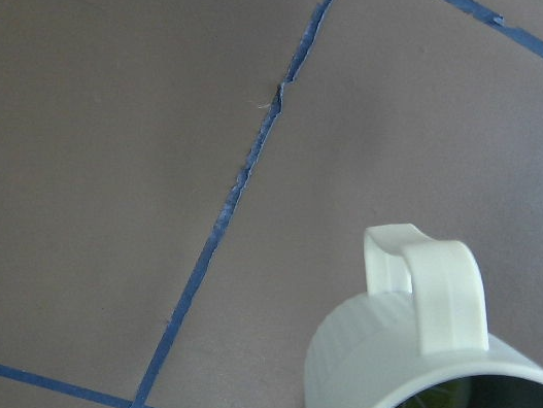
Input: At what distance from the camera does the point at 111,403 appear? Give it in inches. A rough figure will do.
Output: about 16 in
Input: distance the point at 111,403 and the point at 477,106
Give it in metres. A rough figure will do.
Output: about 0.37 m
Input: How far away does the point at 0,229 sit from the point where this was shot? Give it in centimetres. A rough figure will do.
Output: about 34 cm
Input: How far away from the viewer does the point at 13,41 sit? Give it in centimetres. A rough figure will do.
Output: about 31 cm
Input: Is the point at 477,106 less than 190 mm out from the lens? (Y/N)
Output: N
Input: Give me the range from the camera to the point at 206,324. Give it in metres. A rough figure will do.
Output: about 0.39 m
